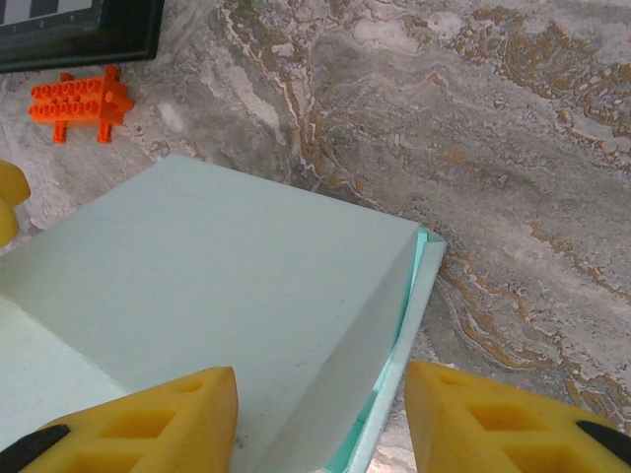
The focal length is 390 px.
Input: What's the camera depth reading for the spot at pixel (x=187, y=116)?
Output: Relative to the camera, the spot at pixel (x=187, y=116) sits at a depth of 0.264 meters.
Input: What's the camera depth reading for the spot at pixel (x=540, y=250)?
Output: Relative to the camera, the spot at pixel (x=540, y=250) sits at a depth of 0.161 meters.
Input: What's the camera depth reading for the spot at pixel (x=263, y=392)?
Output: Relative to the camera, the spot at pixel (x=263, y=392) sits at a depth of 0.103 meters.
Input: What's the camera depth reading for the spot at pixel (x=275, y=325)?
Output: Relative to the camera, the spot at pixel (x=275, y=325) sits at a depth of 0.118 meters.
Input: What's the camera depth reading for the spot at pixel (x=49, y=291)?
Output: Relative to the camera, the spot at pixel (x=49, y=291) sits at a depth of 0.137 meters.
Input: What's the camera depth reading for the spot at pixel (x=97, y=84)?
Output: Relative to the camera, the spot at pixel (x=97, y=84) sits at a depth of 0.282 meters.
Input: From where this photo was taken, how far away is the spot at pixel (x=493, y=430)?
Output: The camera is separated from the spot at pixel (x=493, y=430) by 0.073 meters.
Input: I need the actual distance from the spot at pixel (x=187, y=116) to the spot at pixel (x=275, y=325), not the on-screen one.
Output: The straight-line distance between the spot at pixel (x=187, y=116) and the spot at pixel (x=275, y=325) is 0.198 meters.
